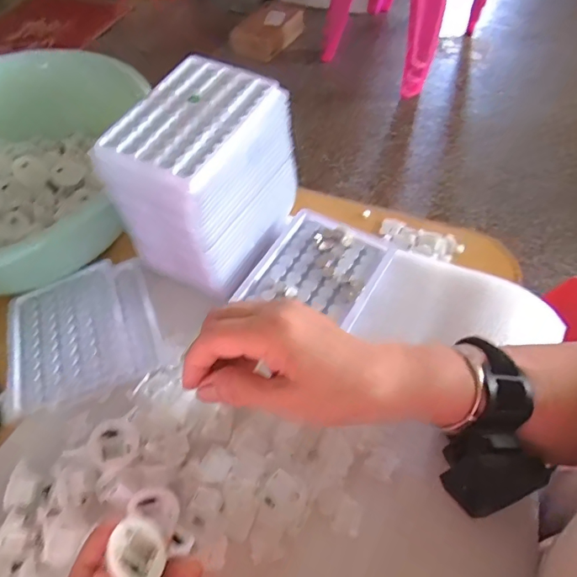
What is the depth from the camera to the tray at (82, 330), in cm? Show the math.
Edges: (4, 393), (162, 341)
Actual size parallel to the image plane ≈ 14.1 cm
Size in the image = √((162 - 4)² + (393 - 341)²) = 166 px
Focal length ≈ 470 px
Depth = focal length × actual size / size in the image = 470 × 14.1 / 166 = 39.9 cm
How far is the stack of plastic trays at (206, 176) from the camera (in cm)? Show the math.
Edges: (276, 80), (139, 256)
Actual size parallel to the image plane ≈ 18.6 cm
Size in the image = √((276 - 139)² + (256 - 80)²) = 223 px
Depth = focal length × actual size / size in the image = 470 × 18.6 / 223 = 39.2 cm
